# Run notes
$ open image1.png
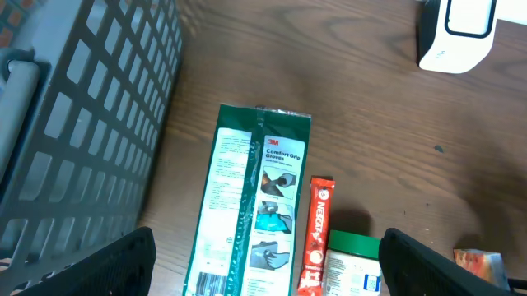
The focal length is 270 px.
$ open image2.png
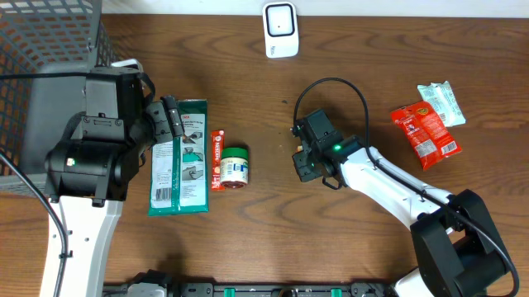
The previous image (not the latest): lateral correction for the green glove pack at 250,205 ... Left.
